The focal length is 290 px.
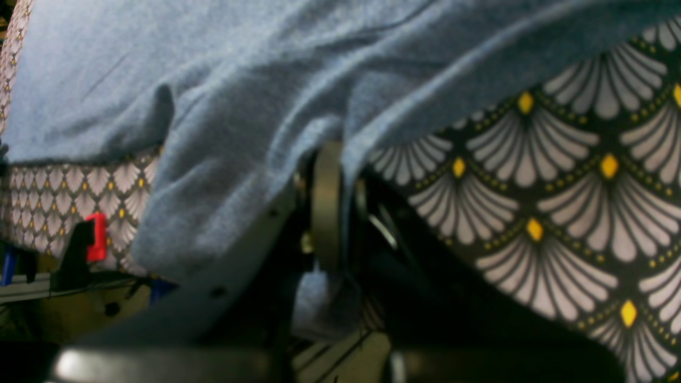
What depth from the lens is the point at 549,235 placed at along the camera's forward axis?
4.05 inches

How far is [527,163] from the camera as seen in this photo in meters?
0.105

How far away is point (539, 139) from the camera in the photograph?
0.104m

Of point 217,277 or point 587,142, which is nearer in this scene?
point 217,277

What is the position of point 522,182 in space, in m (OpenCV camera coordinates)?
(0.066, -0.003, 0.107)

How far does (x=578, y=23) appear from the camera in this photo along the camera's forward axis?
0.094 meters

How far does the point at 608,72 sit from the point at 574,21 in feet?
0.068

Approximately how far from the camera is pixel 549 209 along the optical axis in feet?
0.338

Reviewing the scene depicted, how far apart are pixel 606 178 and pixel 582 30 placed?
0.050 meters

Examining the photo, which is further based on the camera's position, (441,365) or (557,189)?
(557,189)

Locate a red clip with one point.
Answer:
[96,236]

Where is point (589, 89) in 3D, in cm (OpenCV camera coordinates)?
(8.4, -3.5, 9.8)

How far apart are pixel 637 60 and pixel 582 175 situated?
0.132 ft

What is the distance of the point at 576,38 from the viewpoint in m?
0.095

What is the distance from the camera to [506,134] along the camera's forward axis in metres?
0.108

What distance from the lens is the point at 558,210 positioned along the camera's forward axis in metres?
0.102

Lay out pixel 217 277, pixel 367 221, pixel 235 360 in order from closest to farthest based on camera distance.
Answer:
1. pixel 235 360
2. pixel 217 277
3. pixel 367 221
